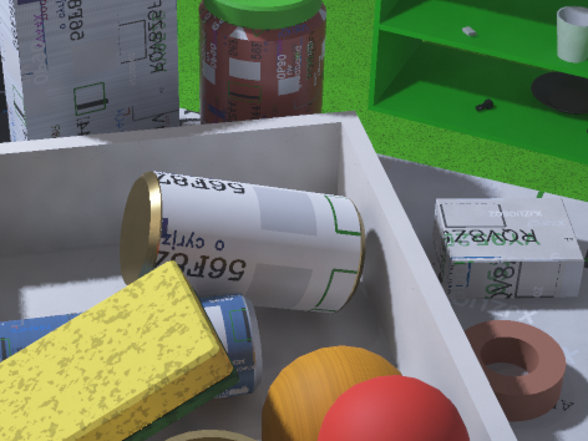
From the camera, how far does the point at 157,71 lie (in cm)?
82.6

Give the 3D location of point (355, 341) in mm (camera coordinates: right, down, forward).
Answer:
(35, 68, 760)

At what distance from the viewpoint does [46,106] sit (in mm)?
802

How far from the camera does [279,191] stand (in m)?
0.740

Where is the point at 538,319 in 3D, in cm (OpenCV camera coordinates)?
(14.2, 5.8, 78.5)

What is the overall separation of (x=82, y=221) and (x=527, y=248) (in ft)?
0.865

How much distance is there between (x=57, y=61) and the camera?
0.789 metres

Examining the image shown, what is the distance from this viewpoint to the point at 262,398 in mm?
722

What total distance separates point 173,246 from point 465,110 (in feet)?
6.719

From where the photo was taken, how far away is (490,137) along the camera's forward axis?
2622 mm

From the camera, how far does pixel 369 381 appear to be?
1.872ft

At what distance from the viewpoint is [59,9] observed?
2.530 feet

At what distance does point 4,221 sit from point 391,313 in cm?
23.5
